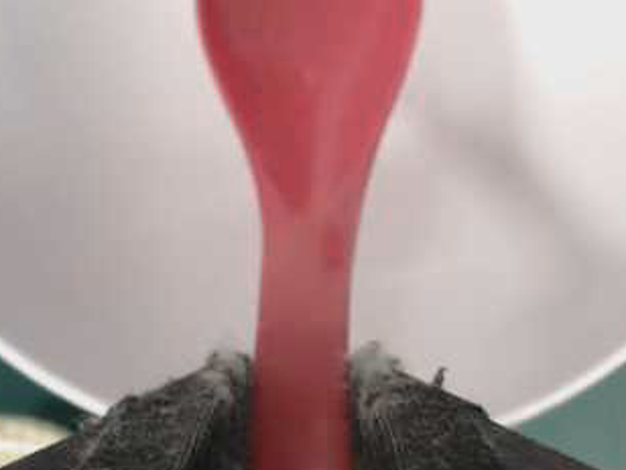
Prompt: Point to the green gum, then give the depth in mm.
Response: I don't see any green gum in this image.

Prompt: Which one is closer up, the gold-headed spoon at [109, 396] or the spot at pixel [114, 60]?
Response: This image doesn't seem to have a gold-headed spoon in it.

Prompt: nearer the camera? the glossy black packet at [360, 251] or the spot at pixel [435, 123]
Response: I'd need a view that shows the glossy black packet, and this one doesn't.

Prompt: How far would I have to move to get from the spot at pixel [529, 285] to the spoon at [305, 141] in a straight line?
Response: 62 mm

